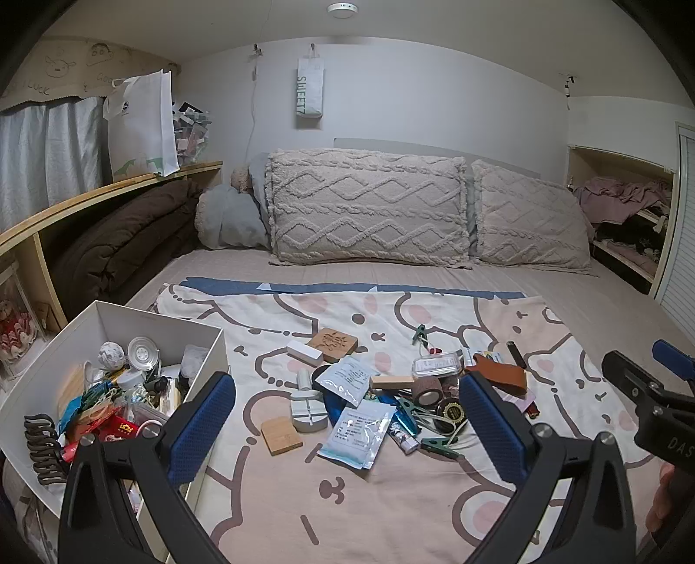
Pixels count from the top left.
What's the camera depth reading for the cartoon blanket at pixel (348,499)?
A: 36.9 cm
B: 23.3 cm
B
Compute the depth of the wooden block at pixel (281,435) in camera coordinates.
A: 30.3 cm
B: 13.9 cm
A
Work out how far pixel (310,414) is from the camera's viewpoint.
A: 32.6 cm
B: 70.9 cm
A
Estimate depth: pixel (428,117).
A: 401.4 cm
B: 101.1 cm
C: 201.5 cm
D: 799.6 cm
B
Could you estimate how far pixel (444,429) is from the camera?
A: 30.1 cm
B: 16.0 cm
A
what is distance of pixel (367,320) to the camera
A: 92.5 cm
B: 288.8 cm
C: 163.4 cm
D: 52.3 cm
D
Please tell me the depth of pixel (425,423) as seen from the camera.
A: 65.3 cm
B: 131.9 cm
C: 32.4 cm
C
